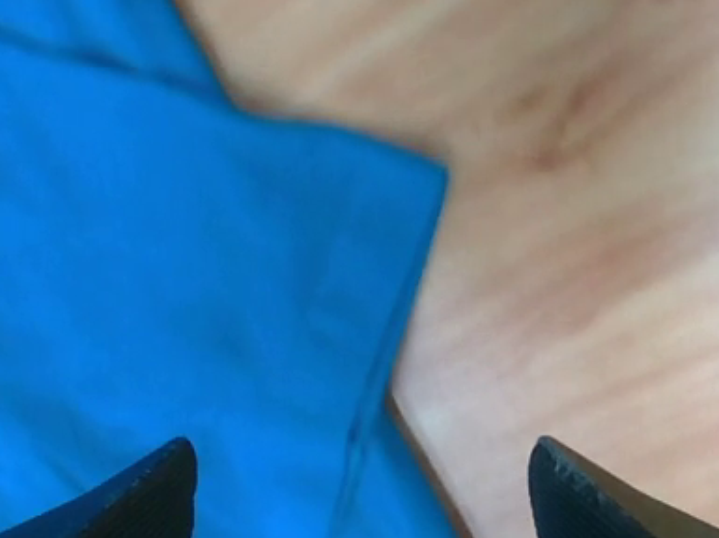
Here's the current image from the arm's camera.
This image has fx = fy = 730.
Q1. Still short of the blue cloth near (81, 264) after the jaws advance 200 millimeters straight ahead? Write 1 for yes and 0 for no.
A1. 0

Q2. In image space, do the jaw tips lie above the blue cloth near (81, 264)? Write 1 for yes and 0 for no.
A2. 0

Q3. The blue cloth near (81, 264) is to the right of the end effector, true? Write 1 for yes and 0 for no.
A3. 0

